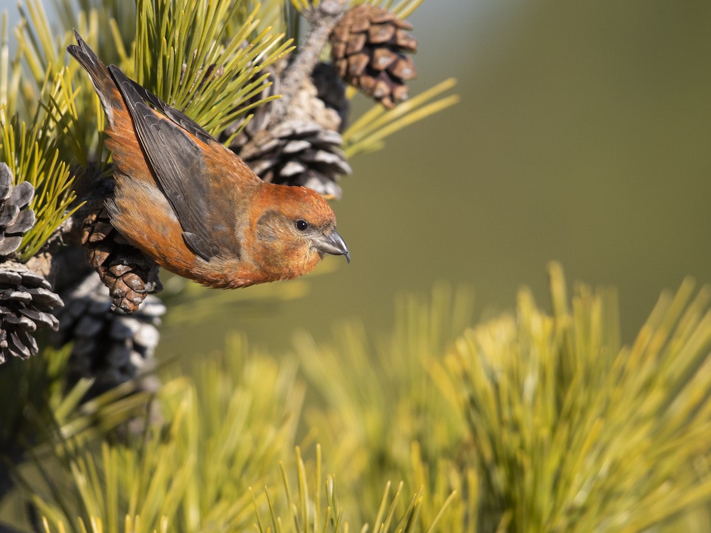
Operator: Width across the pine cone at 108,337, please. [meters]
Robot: 0.047 meters
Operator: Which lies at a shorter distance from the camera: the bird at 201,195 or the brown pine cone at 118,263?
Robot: the brown pine cone
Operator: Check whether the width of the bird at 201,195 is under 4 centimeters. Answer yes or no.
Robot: no
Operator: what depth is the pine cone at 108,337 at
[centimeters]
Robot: 40.6 centimeters
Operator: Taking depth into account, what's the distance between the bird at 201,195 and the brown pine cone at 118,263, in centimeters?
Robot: 9.9 centimeters
